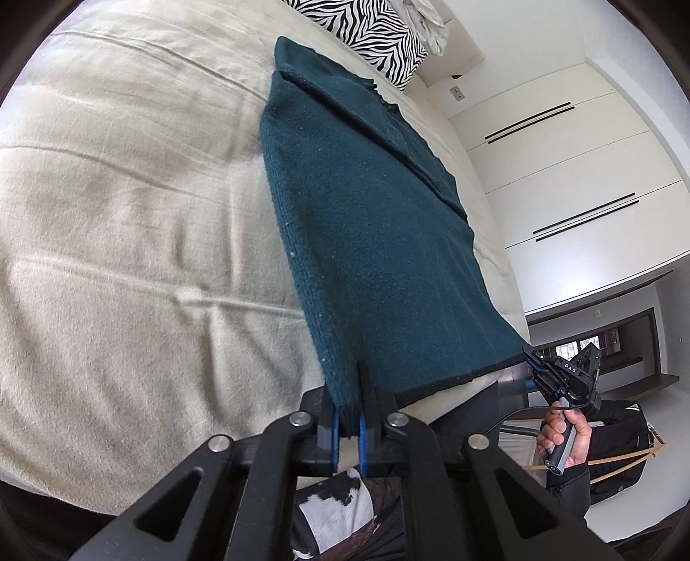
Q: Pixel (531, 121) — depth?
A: It's about 1.459 m away.
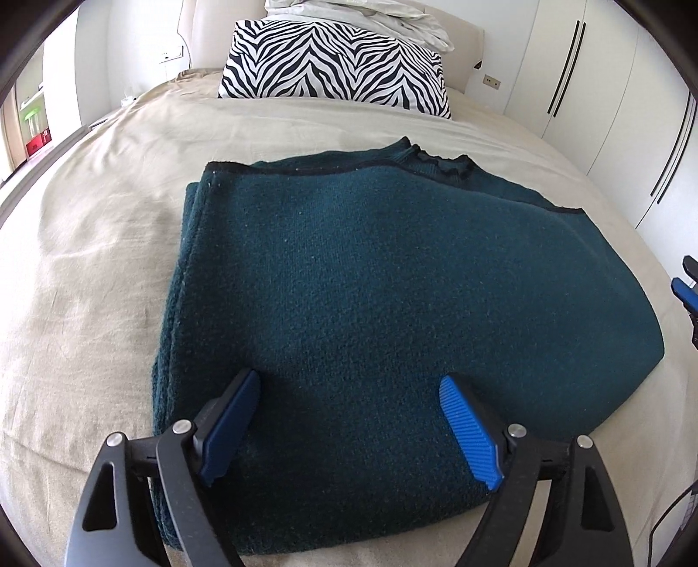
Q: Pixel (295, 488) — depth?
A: It's about 0.084 m away.
